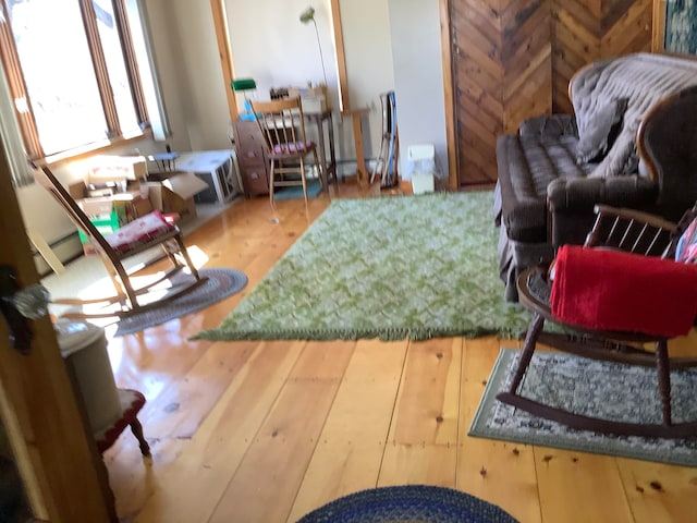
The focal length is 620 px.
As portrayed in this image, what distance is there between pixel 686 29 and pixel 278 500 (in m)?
3.95

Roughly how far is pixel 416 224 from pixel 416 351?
1.75m

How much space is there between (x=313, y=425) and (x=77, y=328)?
0.81 m

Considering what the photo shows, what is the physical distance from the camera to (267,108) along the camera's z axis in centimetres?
477

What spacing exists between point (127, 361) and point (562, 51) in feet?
12.7

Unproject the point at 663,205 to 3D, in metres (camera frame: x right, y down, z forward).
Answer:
(1.19, -0.21, 2.36)

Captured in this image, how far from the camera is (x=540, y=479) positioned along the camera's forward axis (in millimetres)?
1738

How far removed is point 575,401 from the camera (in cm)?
205

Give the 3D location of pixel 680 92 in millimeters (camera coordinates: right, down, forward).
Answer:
(1206, -616, 2264)

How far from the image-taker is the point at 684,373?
217 cm

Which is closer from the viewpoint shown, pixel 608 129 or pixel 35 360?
pixel 35 360

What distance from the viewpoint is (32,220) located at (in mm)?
3996

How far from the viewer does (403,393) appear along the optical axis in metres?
2.23

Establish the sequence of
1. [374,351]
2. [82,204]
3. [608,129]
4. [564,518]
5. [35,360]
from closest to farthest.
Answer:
[35,360] < [564,518] < [374,351] < [608,129] < [82,204]

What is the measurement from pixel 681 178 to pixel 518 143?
187 centimetres

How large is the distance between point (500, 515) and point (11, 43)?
4.01 meters

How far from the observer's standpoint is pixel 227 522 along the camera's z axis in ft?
5.58

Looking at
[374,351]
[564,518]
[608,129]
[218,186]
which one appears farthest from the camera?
[218,186]

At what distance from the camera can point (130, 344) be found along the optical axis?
284 centimetres

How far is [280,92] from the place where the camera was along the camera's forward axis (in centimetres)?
559

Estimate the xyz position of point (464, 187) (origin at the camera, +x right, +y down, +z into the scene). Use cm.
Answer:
(95, -60, 511)

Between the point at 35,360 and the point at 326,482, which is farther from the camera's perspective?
the point at 326,482

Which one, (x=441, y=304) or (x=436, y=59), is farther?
(x=436, y=59)
